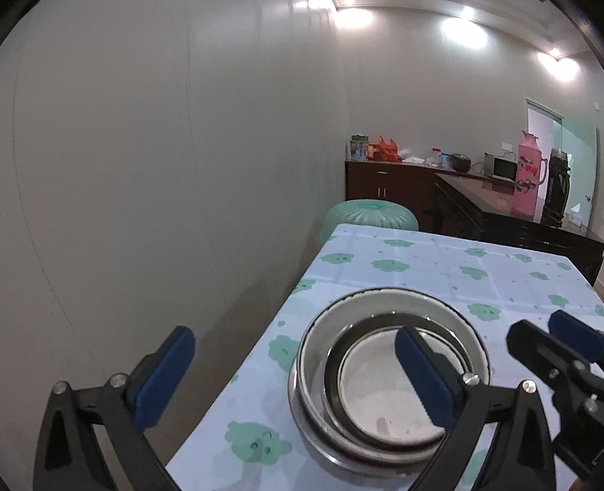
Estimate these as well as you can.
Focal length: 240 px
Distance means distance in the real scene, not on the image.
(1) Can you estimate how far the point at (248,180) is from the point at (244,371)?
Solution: Around 0.588m.
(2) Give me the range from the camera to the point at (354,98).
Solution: 2.494m, roughly.
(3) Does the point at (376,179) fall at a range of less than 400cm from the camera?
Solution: yep
